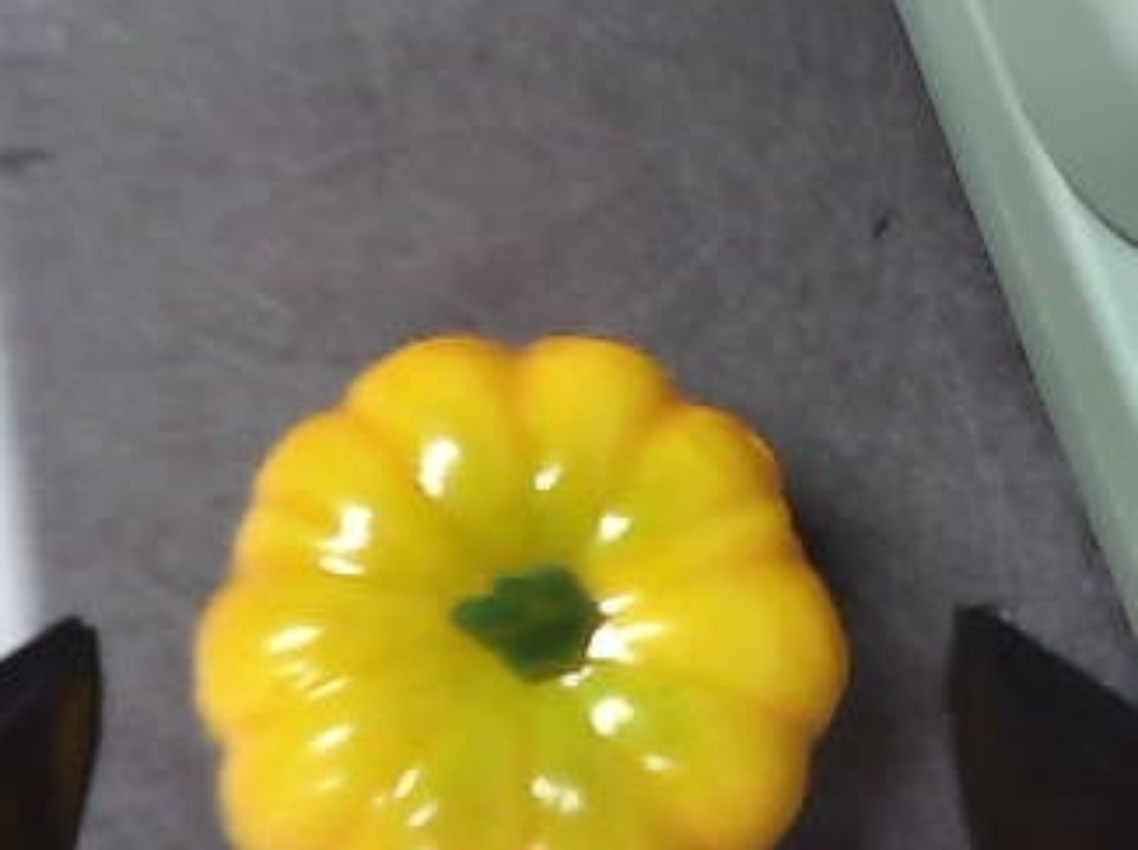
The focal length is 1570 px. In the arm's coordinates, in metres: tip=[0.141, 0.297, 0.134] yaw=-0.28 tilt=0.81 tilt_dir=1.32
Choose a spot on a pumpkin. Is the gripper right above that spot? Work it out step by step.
Pumpkin: at (519, 652)
Spot straight below the gripper: (542, 776)
Offset right in the image ≈ -0.003 m
Offset up in the image ≈ 0.014 m
Image right, in the arm's axes = (cos(yaw), sin(yaw)) = (cos(-0.28), sin(-0.28)) = (0.961, -0.276)
Image up, in the arm's axes = (-sin(yaw), cos(yaw)) = (0.276, 0.961)
Move = offset right × image right + offset up × image up = -0.003 × (0.961, -0.276) + 0.014 × (0.276, 0.961) = (0.001, 0.014) m
Target = tip + move = (0.141, 0.297) + (0.001, 0.014) = (0.142, 0.311) m
Length of the move = √(0.001² + 0.014²) = 0.014 m
Lined up (within 0.02 m)? 0.014 < 0.02, so yes
